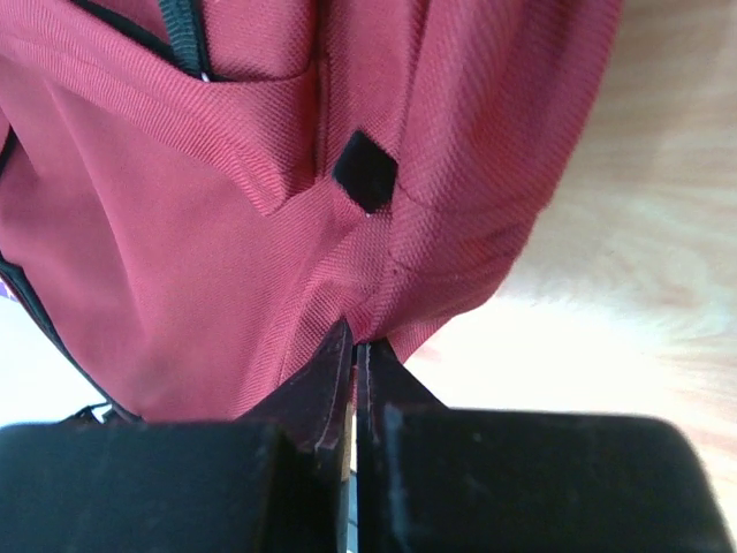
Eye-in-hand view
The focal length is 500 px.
(1) I want to know how far the surface at (698, 161) is from the camera. Answer in m.
Solution: about 0.10 m
(2) How far from the camera would you say the surface at (267, 213) is (m)?
Solution: about 0.16 m
(3) Which one is closer up, the surface at (473, 424) or the surface at (103, 239)?
Solution: the surface at (473, 424)
(4) Which is more close to camera, the surface at (560, 149) or the surface at (74, 392)?
Solution: the surface at (560, 149)
(5) Along the viewing direction, how far away is the surface at (478, 86) (m)?
Solution: about 0.09 m
(6) How far are the surface at (473, 424) and the surface at (560, 149) from each other (m)?
Solution: about 0.09 m
